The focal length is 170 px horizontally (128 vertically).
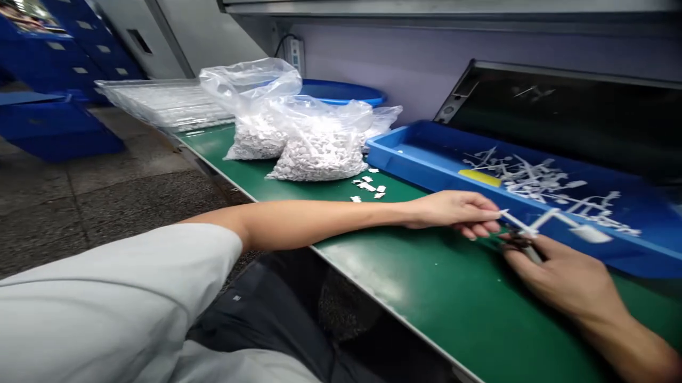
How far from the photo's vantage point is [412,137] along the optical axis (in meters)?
0.605

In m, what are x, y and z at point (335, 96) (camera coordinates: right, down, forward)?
(-0.010, -0.496, 0.645)

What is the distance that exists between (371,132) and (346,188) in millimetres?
256

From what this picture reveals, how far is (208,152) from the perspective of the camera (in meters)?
0.500

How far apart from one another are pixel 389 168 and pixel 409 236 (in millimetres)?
214

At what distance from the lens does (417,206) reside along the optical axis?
23.3cm

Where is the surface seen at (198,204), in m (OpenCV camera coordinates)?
(-1.168, 0.133, 1.391)

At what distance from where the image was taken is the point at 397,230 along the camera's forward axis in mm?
274

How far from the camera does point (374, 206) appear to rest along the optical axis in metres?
0.234

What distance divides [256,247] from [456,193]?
0.294 m

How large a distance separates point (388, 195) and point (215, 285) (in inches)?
12.08

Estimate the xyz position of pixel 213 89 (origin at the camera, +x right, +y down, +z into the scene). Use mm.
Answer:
(-209, -229, 278)

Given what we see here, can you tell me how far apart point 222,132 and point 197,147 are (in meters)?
0.096

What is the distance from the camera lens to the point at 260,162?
15.48 inches

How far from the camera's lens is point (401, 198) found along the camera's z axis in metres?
0.340

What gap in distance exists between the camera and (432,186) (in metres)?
0.363

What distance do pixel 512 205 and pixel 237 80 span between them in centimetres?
60.2

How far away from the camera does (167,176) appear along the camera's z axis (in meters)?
1.556
